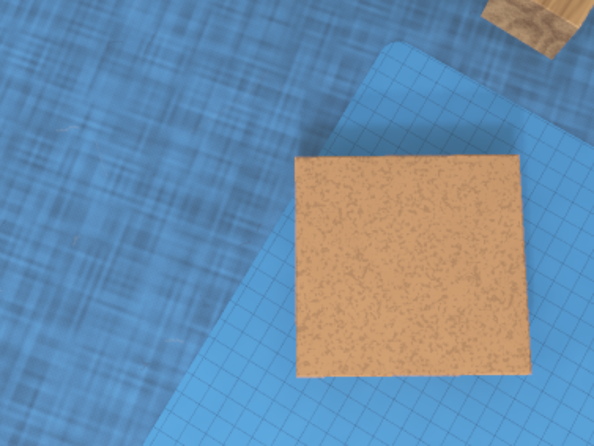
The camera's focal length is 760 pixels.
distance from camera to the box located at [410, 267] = 30.0 centimeters
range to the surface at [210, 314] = 32.5 centimeters
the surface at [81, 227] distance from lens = 33.1 centimeters
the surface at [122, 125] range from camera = 33.7 centimeters
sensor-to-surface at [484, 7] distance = 33.8 centimeters
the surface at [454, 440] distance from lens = 31.4 centimeters
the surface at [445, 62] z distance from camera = 33.6 centimeters
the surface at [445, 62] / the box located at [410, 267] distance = 9.9 centimeters
